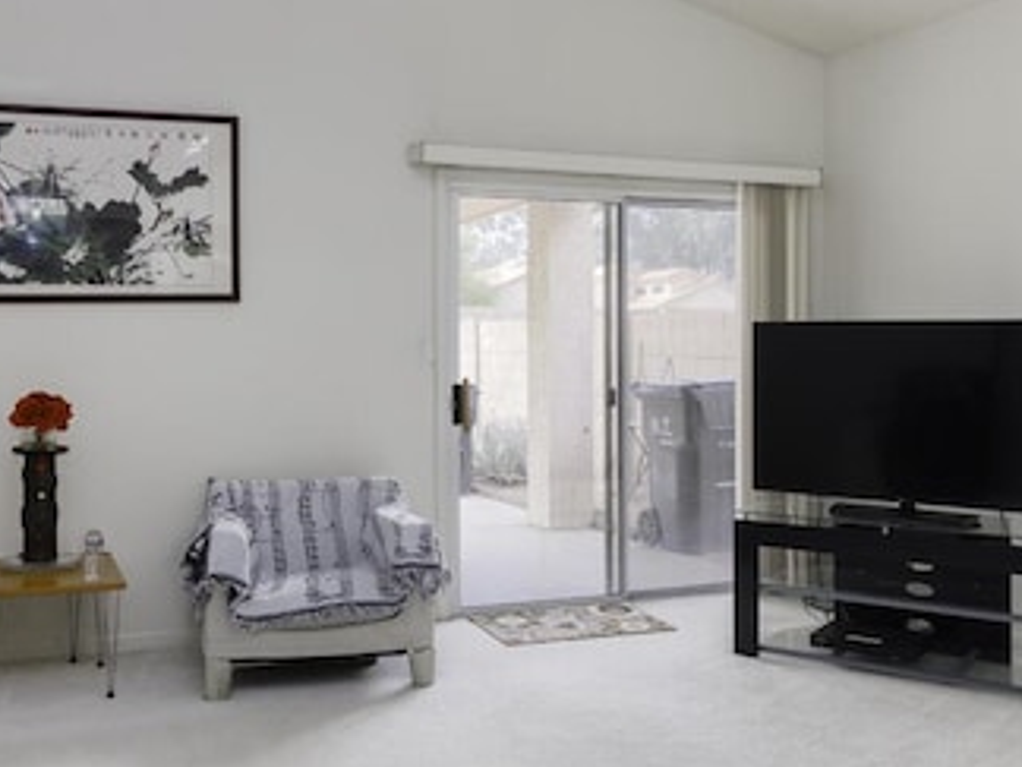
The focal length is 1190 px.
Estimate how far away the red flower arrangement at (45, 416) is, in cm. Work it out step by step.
Edge pixels: (7, 415), (74, 415)
True size: about 24.4 cm
Size in pixels = 74 - 7 = 67 px
Distance = focal length * true size / size in pixels = 1190 * 24.4 / 67 = 433.4 cm
